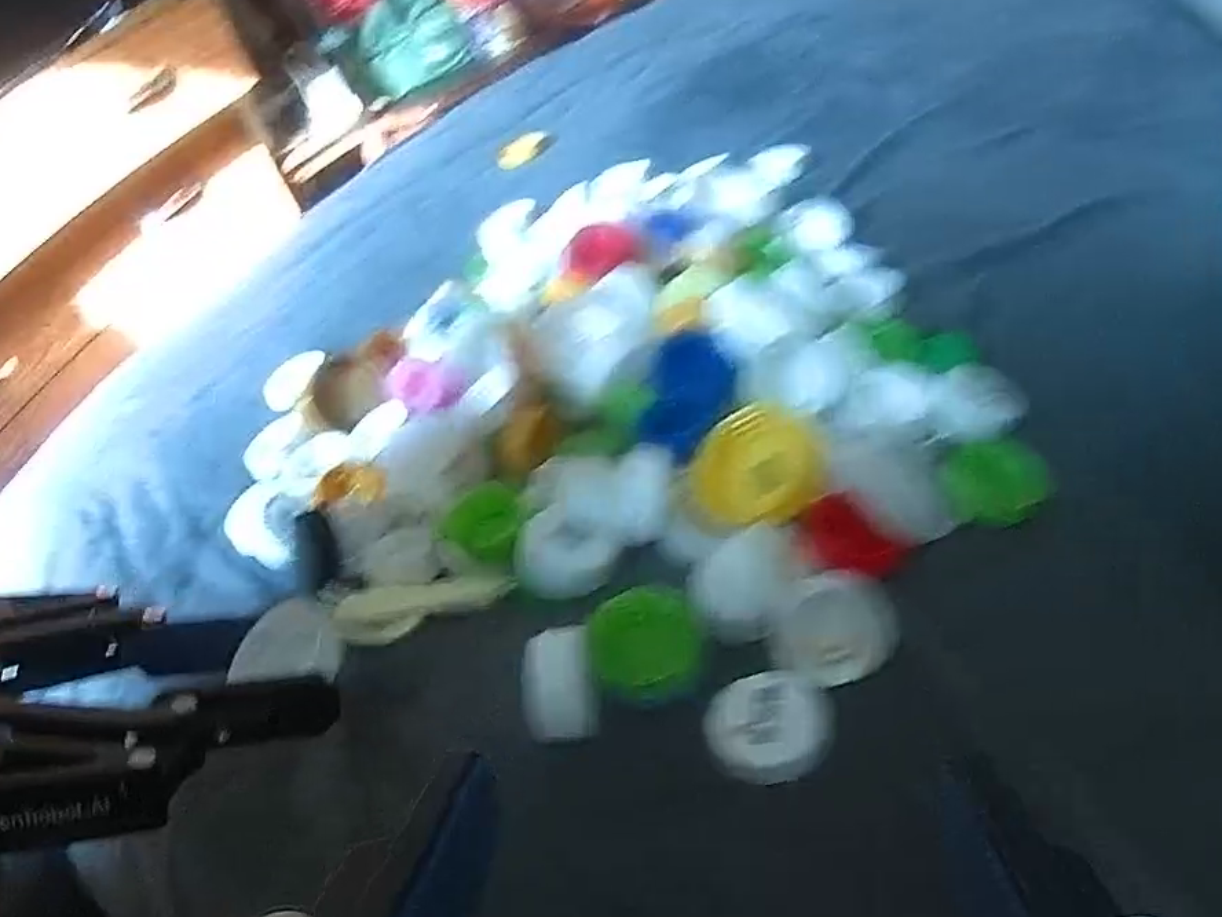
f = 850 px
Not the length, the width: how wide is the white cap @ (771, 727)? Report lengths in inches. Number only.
1.3
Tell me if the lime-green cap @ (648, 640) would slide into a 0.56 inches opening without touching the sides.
No
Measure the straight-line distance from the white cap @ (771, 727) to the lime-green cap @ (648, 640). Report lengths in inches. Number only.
1.7
